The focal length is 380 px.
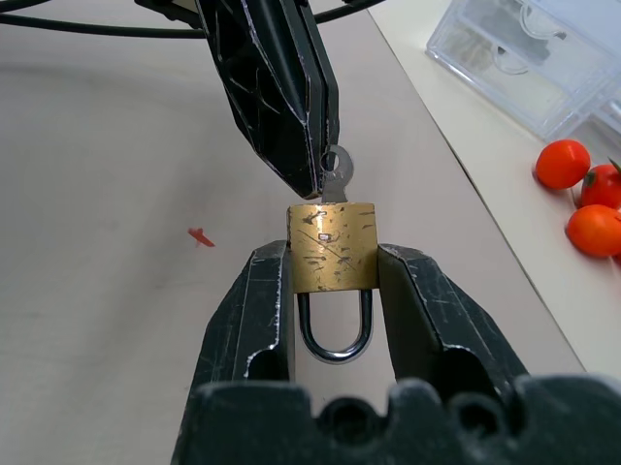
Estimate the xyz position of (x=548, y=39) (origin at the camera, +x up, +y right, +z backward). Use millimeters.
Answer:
(168, 211, -334)

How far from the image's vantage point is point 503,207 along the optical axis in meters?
0.296

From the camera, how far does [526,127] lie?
378 mm

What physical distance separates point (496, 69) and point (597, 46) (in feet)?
0.254

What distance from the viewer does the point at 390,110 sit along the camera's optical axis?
0.323 meters

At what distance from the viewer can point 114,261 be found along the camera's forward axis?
7.14 inches

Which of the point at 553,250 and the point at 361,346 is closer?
the point at 361,346

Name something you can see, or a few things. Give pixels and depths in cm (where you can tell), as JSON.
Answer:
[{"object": "shackle", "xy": [334, 331]}, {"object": "key", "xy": [336, 177], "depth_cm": 11.0}, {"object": "brass padlock", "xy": [332, 247], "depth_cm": 9.6}]

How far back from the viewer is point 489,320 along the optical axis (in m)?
0.067

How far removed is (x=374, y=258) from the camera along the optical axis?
9.9cm

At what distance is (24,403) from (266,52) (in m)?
0.152

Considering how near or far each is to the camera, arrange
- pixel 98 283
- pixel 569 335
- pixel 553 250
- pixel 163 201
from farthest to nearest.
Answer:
pixel 553 250, pixel 569 335, pixel 163 201, pixel 98 283

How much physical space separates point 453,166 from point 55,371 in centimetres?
28.8

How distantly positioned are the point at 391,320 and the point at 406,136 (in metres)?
0.247

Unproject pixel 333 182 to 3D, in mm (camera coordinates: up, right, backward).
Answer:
(14, 7, -111)

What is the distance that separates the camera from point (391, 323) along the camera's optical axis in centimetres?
9.1

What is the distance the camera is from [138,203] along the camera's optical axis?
202mm

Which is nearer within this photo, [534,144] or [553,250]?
[553,250]
